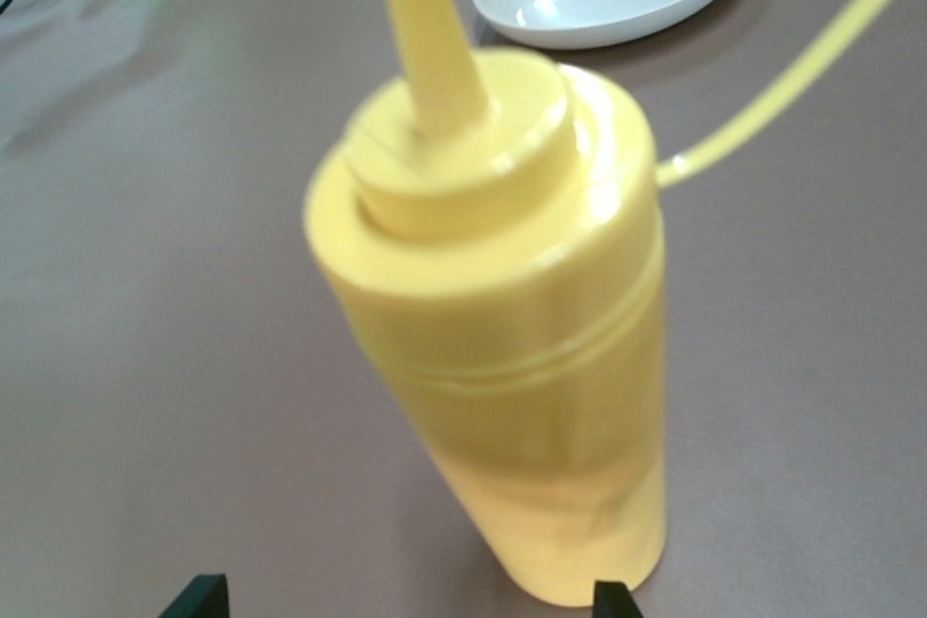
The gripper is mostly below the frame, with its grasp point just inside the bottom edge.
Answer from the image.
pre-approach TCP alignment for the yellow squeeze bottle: right 1.7 centimetres; up 7.2 centimetres
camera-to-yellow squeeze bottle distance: 9.4 centimetres
